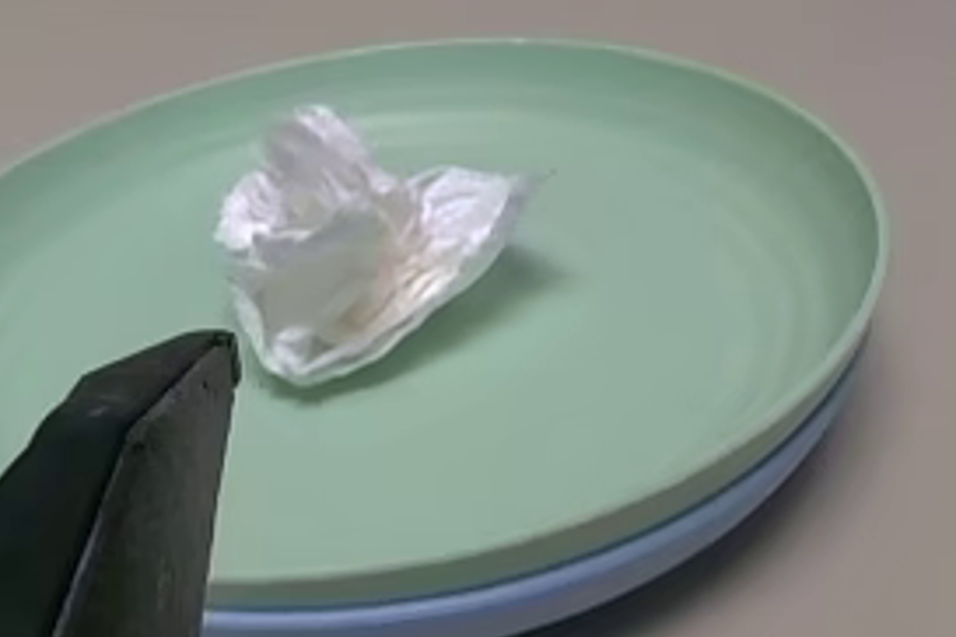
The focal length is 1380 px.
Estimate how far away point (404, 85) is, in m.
0.34
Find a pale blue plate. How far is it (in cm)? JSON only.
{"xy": [488, 610], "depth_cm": 19.3}
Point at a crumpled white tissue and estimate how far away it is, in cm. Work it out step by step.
Pixel: (358, 246)
Edges: (218, 215), (457, 296)
Apparent size = √((457 - 218)² + (296 - 215)²) = 252 px
True size ≈ 4.7 cm
Depth = focal length × true size / apparent size = 1380 × 4.7 / 252 = 25.7 cm
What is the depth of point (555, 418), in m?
0.24
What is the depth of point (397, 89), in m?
0.34
